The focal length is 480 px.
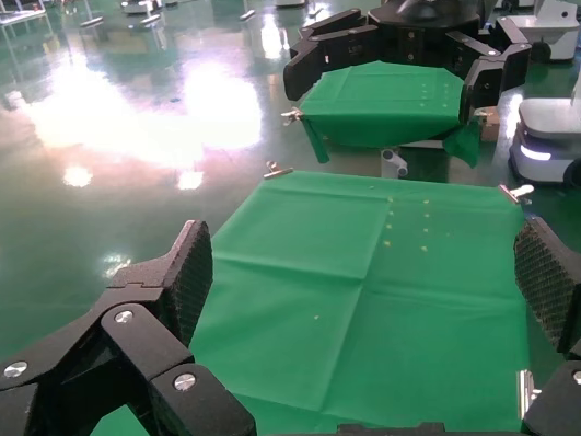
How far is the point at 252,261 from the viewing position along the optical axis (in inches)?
36.46

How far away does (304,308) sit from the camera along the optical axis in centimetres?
81.2

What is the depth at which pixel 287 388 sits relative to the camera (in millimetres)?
682

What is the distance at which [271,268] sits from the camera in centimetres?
90.1

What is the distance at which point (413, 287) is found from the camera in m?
0.831

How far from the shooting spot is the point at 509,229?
948 mm

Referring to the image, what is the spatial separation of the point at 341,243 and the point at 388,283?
14.2cm

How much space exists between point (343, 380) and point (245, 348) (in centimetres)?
16.1

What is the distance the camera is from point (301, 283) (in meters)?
0.865

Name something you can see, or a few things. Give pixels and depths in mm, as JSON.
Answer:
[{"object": "cloth", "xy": [360, 271], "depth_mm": 879}]

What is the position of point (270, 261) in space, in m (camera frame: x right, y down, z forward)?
(-0.035, 0.083, 0.921)

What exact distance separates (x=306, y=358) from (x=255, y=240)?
318mm

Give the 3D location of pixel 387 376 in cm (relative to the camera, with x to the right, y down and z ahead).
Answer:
(14.2, 23.0, 68.5)

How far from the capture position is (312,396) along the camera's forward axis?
0.669 m
